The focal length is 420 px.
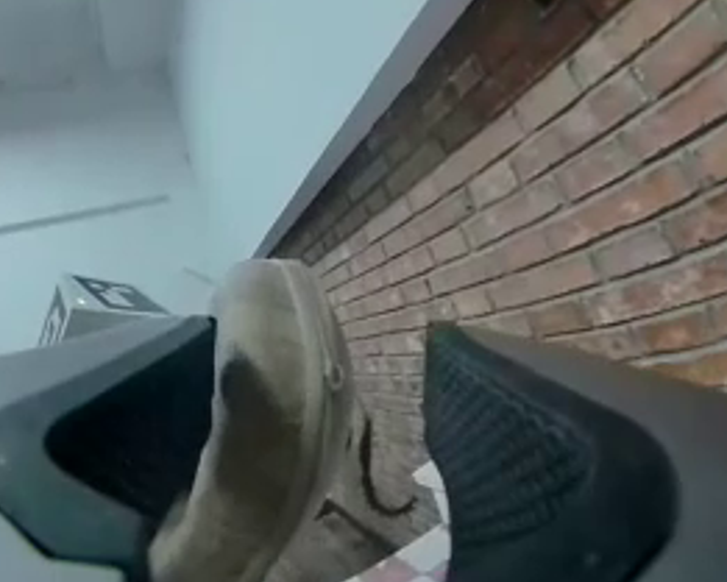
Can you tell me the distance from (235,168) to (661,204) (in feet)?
4.70

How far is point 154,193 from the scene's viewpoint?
2305 mm

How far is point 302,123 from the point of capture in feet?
2.98

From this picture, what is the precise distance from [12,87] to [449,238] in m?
2.85

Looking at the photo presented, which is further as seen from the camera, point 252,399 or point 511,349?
point 252,399

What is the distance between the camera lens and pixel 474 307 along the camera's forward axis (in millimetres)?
845

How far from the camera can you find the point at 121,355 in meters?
0.07

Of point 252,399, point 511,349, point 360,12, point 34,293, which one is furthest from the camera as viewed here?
point 34,293

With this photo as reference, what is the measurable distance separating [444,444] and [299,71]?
35.08 inches

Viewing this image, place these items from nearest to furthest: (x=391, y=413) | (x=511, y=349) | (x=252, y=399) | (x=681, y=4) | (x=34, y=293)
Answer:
1. (x=511, y=349)
2. (x=252, y=399)
3. (x=681, y=4)
4. (x=391, y=413)
5. (x=34, y=293)

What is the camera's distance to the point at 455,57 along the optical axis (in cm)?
62.1

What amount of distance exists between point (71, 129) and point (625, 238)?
277.9 cm

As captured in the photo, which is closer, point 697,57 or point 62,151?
point 697,57

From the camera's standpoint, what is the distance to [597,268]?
57.5 cm

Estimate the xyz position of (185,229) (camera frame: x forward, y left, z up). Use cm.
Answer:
(237.5, 104.9, 31.5)

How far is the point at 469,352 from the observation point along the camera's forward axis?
0.281 ft

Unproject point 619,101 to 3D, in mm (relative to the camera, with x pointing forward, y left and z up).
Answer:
(439, -320, 204)

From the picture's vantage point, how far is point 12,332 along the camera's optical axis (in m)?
1.92

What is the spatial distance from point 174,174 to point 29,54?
1180 mm

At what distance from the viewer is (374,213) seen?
3.432 feet

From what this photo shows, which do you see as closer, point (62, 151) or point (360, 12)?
point (360, 12)

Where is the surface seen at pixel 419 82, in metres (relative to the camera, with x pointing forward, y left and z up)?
(0.719, -0.112, 0.381)

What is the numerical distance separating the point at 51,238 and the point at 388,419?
1.99 m
